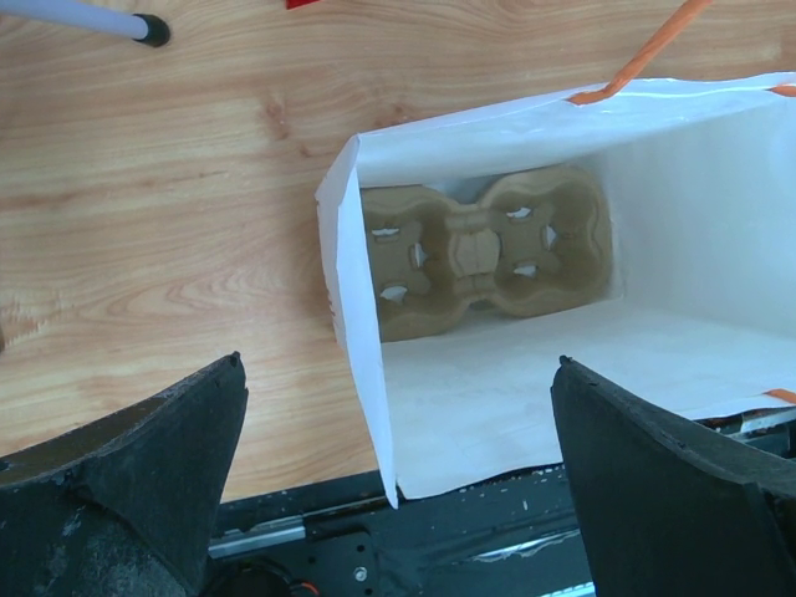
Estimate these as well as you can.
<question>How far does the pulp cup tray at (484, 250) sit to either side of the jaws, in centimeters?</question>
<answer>right 6.3 cm</answer>
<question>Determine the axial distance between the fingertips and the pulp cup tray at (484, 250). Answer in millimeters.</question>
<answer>212 mm</answer>
